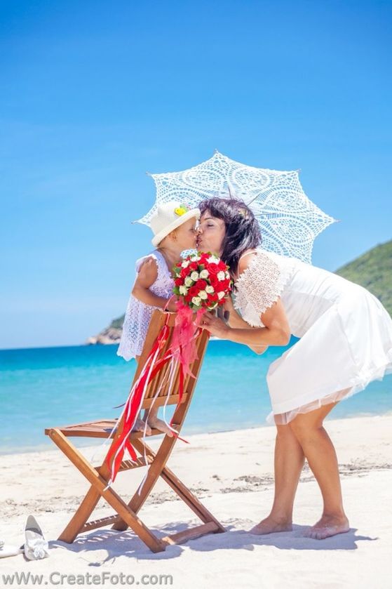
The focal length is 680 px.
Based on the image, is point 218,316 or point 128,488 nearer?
point 218,316

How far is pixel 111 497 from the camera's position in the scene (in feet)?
11.4

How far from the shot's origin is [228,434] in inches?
388

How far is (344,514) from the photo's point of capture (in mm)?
3723

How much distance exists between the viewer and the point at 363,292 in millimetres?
3707

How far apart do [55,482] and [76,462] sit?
10.9 ft

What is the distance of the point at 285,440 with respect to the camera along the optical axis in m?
3.78

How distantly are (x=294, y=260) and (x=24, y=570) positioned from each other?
213cm

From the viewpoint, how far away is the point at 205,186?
4.46 m

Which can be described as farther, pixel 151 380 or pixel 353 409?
pixel 353 409

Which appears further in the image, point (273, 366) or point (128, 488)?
point (128, 488)

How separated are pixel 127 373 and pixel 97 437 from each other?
28144mm

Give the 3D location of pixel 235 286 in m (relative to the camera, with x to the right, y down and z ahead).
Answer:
(0.21, -0.05, 3.64)

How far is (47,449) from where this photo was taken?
10.1 m

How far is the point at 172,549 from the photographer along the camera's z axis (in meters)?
3.51

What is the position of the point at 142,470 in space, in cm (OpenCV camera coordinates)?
(-54, 175, 674)

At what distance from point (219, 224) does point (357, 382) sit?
1.12 metres

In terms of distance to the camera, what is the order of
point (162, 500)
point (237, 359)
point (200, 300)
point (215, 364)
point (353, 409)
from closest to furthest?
point (200, 300) → point (162, 500) → point (353, 409) → point (215, 364) → point (237, 359)

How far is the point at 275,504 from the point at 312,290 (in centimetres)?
123

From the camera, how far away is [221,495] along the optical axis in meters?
5.18

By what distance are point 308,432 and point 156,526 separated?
1.26 meters

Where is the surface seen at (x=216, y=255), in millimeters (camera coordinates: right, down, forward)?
(106, -205, 3547)

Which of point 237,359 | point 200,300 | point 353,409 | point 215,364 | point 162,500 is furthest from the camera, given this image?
point 237,359
